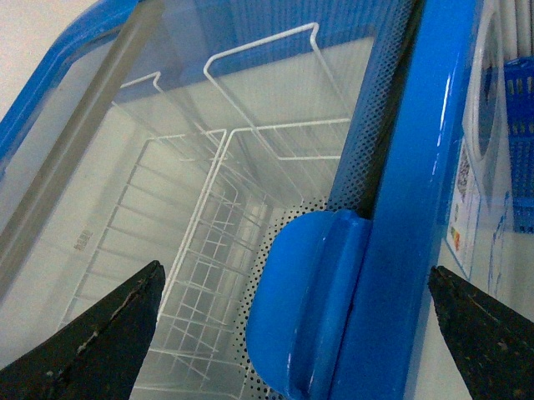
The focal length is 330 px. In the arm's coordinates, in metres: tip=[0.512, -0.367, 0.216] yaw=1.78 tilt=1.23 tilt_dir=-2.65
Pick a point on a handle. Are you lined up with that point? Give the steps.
Handle: at (305, 308)
Where the gripper would land, going straight down: (343, 303)
Gap right in the picture ≈ -0.012 m
Gap up in the picture ≈ -0.002 m
Picture right, in the arm's axes = (cos(yaw), sin(yaw)) = (cos(1.78), sin(1.78)) = (-0.208, 0.978)
Picture up, in the arm's axes = (-sin(yaw), cos(yaw)) = (-0.978, -0.208)
Move = gap right × picture right + gap up × picture up = -0.012 × (-0.208, 0.978) + (-0.002) × (-0.978, -0.208) = (0.004, -0.011) m
New position = tip + move = (0.512, -0.367) + (0.004, -0.011) = (0.516, -0.378) m
Length of the move = √(0.004² + (-0.011)²) = 0.012 m
Lined up (within 0.02 m)? 0.012 < 0.02, so yes
